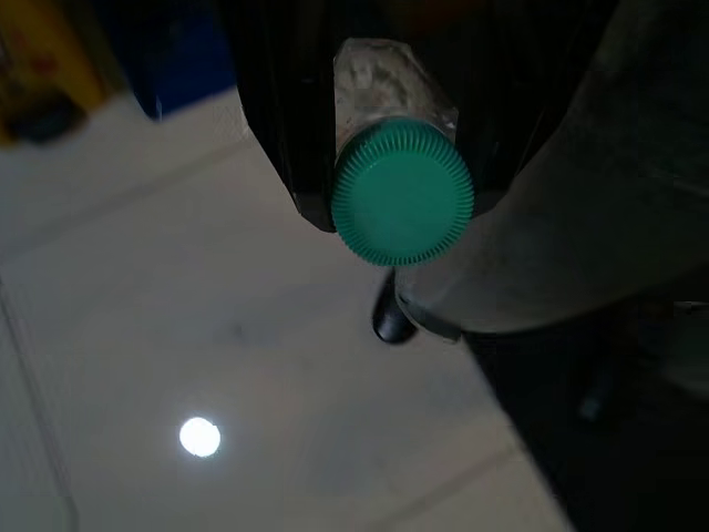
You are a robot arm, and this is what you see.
I'm trying to tell which is farther from the camera, point (428, 224) or point (388, 51).
point (388, 51)
Which one is more in the foreground, point (331, 187) or point (408, 49)?
Closer: point (331, 187)
How much distance separates the camera from point (71, 472)? In centimetres, please.
I'd say 55.9 centimetres.
How far is point (442, 224) from me, looking through this camera? In centimetres, please.
The depth is 9.2 centimetres.
Need depth of point (400, 157) from the camera. In centimetres, please.
Roughly 8.4 centimetres.
Can you measure point (428, 224) to point (388, 51)? In centimetres, please.
6.4 centimetres or so.
